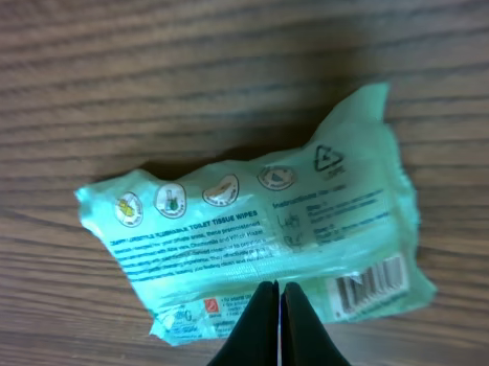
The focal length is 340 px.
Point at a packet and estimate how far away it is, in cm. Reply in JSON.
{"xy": [299, 214], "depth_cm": 10.9}
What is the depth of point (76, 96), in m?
0.131
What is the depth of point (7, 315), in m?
0.176
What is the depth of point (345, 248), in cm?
11.2
